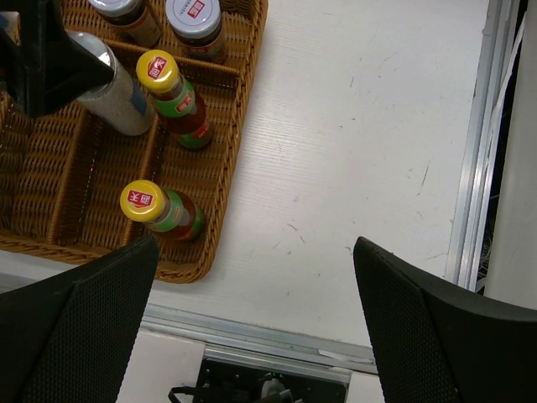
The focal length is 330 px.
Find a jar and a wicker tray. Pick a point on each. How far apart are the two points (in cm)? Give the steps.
Jar: pixel (195, 20), depth ≈ 36.7 cm
Wicker tray: pixel (79, 147), depth ≈ 39.7 cm
Difference in the image plane ≈ 20.2 cm
Depth difference = 39.7 - 36.7 = 3.0 cm
Distance = sqrt(difference in the image plane^2 + depth difference^2) = sqrt(20.2^2 + 3.0^2) = 20.4 cm
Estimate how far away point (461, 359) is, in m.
0.07
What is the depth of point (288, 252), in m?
0.46
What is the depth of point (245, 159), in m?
0.46
